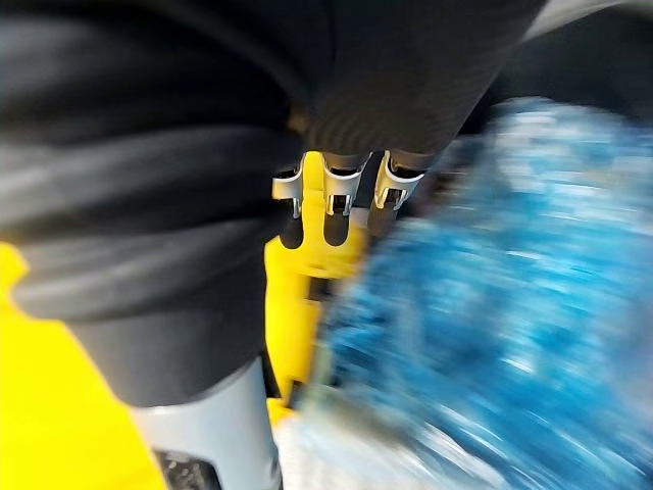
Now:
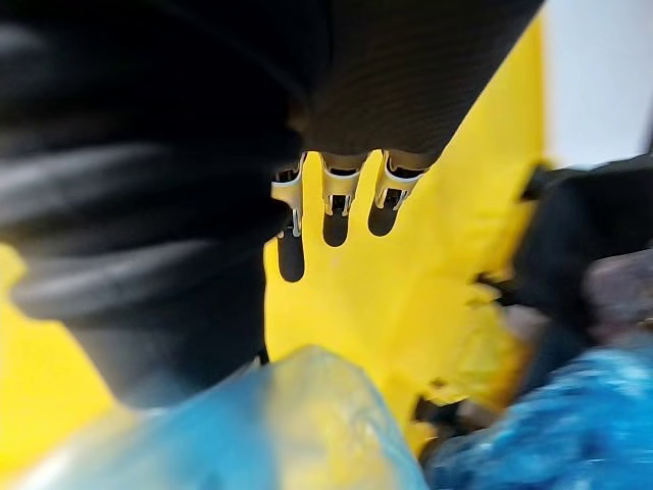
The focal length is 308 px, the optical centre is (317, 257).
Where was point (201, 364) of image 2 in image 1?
on the gripper
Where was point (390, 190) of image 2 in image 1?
on the gripper
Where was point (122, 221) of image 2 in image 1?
on the gripper
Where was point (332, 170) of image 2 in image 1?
on the gripper
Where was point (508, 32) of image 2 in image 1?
on the gripper
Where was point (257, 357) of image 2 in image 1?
on the gripper
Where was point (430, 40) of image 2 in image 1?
on the gripper
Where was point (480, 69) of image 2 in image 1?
on the gripper
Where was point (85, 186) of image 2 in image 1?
on the gripper
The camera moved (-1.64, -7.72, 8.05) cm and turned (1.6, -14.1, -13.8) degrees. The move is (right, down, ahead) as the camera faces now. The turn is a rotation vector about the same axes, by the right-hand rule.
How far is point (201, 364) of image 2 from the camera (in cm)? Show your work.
Match in image 1: it moves with the camera, so can't triangulate
Depth ≈ 8.2 cm
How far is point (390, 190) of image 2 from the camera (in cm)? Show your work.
Match in image 1: it moves with the camera, so can't triangulate
Depth ≈ 13.4 cm
